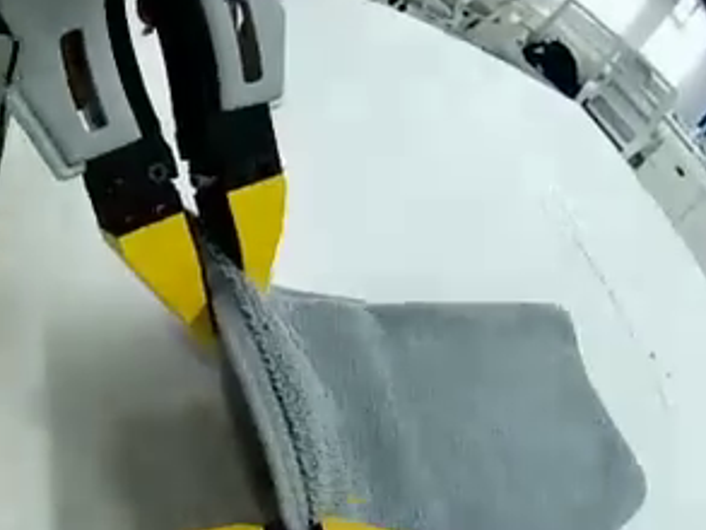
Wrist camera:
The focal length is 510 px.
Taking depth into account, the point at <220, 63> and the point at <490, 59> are 96.2 centimetres apart.
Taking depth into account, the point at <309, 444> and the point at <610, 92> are 317.1 centimetres apart.
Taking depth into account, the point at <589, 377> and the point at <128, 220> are 38.8 centimetres apart.
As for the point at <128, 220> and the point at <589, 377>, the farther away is the point at <589, 377>.
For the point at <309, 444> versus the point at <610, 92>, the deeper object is the point at <610, 92>.
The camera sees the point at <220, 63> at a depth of 13.7 centimetres.
